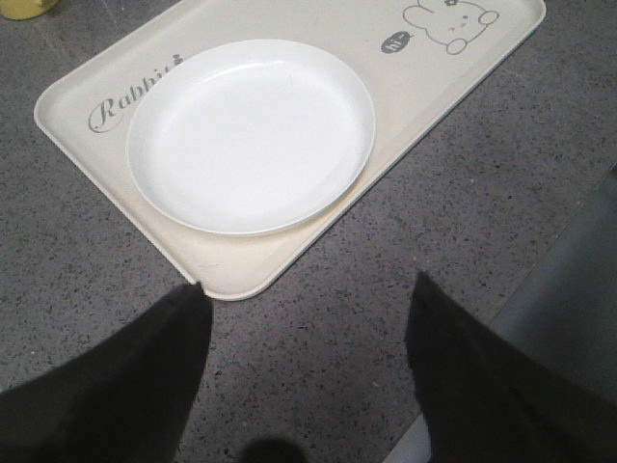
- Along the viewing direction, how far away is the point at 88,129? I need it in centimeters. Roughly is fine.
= 39
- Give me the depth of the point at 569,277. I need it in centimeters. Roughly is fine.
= 29
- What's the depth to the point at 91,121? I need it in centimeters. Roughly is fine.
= 39
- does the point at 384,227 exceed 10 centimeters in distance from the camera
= Yes.
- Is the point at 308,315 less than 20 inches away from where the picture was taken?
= Yes.
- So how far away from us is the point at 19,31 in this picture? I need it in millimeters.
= 466
